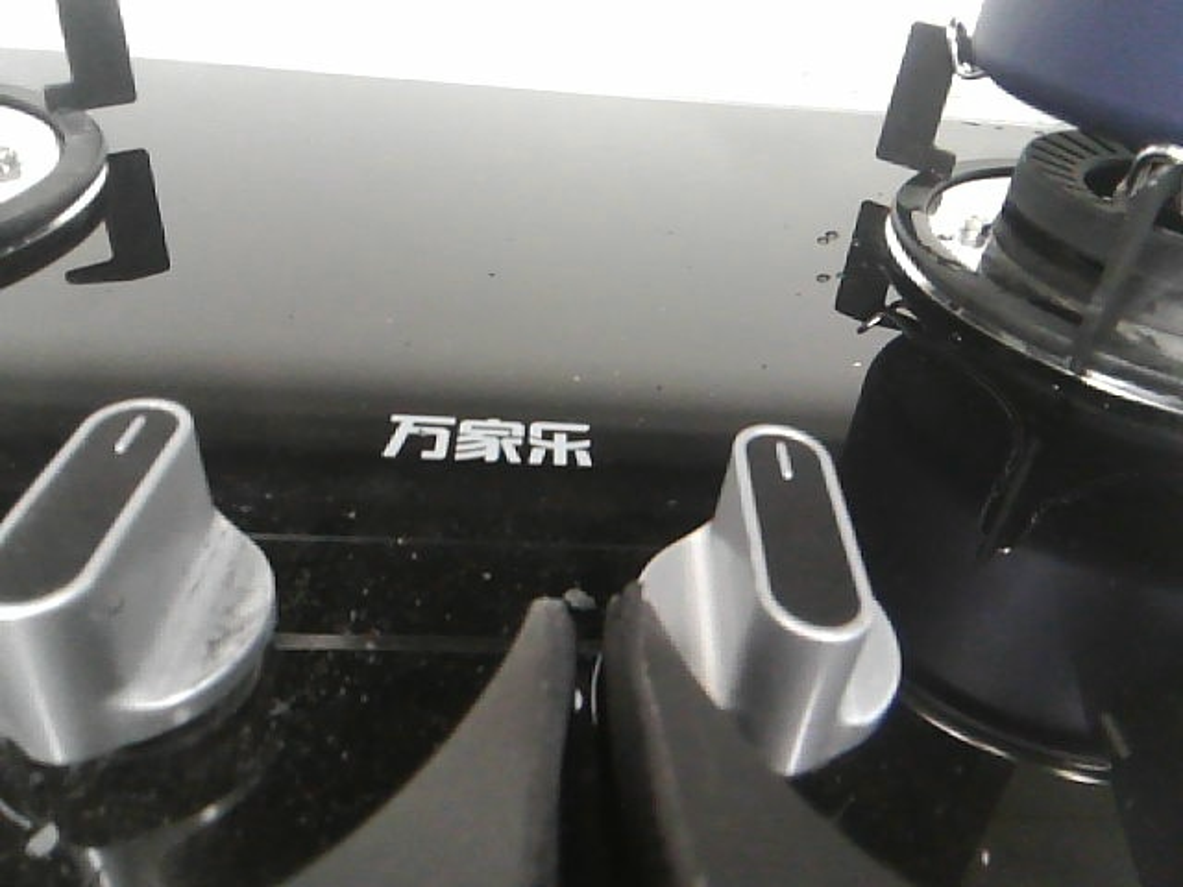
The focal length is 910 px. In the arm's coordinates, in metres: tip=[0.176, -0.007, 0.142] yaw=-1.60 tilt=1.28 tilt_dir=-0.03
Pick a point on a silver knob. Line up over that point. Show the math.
Silver knob: at (137, 599)
Spot straight below the gripper: (589, 665)
Gap right in the image ~ -0.065 m
Gap up in the image ~ 0.016 m
Image right, in the arm's axes = (cos(yaw), sin(yaw)) = (cos(-1.60), sin(-1.60)) = (-0.029, -1.000)
Image up, in the arm's axes = (-sin(yaw), cos(yaw)) = (1.000, -0.029)
Move = gap right * image right + gap up * image up = -0.065 * (-0.029, -1.000) + 0.016 * (1.000, -0.029) = (0.018, 0.065) m
New position = tip + move = (0.176, -0.007) + (0.018, 0.065) = (0.194, 0.058) m
Length of the move = sqrt(0.018**2 + 0.065**2) = 0.067 m
Lined up to begin with (within 0.02 m)? 0.067 >= 0.02, so no
